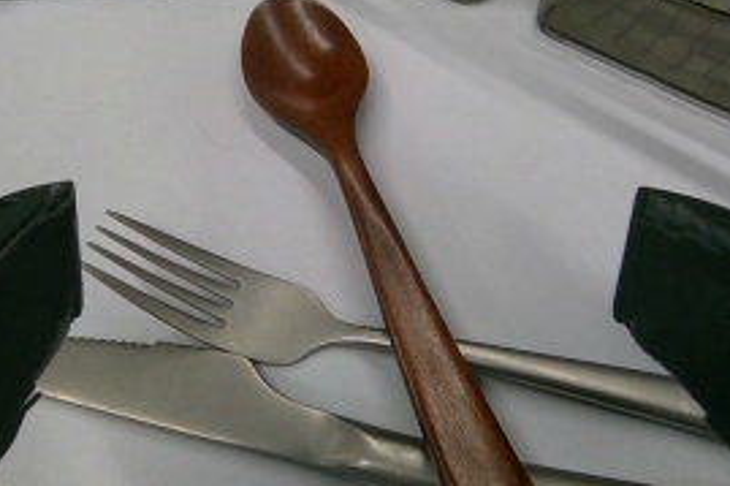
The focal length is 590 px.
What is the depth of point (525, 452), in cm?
12.5
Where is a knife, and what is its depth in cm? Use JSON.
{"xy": [185, 389], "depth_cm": 14.2}
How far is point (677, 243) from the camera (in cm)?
7.8
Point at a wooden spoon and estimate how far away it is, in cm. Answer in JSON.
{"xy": [305, 66], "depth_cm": 18.9}
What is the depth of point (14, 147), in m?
0.208
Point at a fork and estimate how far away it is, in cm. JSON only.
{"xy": [261, 316], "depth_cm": 15.3}
